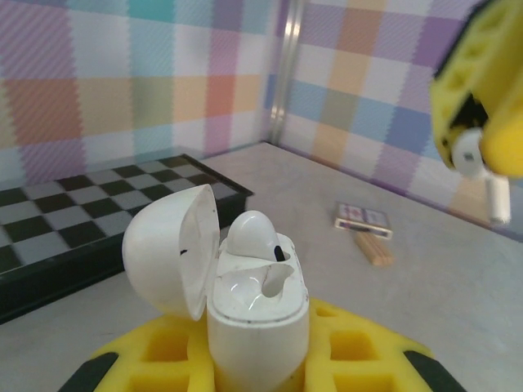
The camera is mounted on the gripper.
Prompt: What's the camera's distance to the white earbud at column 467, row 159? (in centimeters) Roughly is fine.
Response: 10 cm

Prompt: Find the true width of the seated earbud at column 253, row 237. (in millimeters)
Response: 13 mm

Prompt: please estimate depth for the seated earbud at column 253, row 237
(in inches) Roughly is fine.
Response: 3 in

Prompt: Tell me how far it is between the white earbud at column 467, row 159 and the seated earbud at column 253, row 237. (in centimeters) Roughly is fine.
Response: 7 cm

